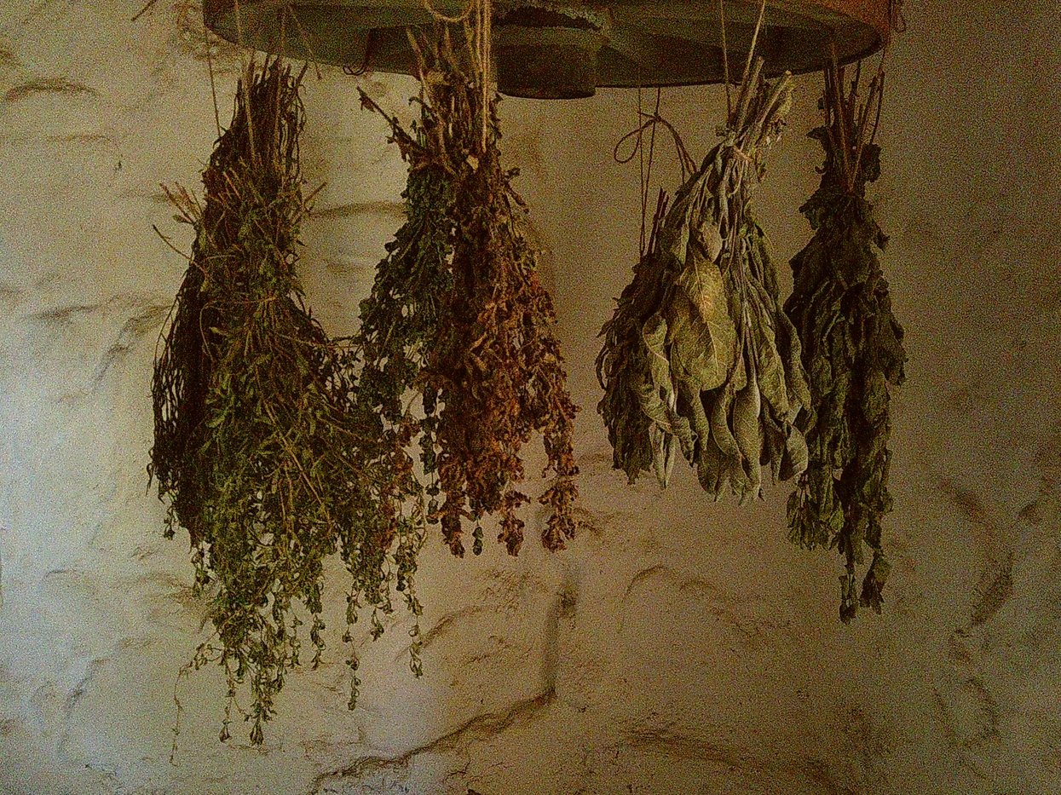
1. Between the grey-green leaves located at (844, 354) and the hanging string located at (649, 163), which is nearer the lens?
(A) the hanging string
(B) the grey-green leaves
(B)
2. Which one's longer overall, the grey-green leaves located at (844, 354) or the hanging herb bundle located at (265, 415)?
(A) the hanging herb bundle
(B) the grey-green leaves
(A)
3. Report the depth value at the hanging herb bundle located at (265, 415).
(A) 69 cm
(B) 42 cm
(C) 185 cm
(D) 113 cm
(D)
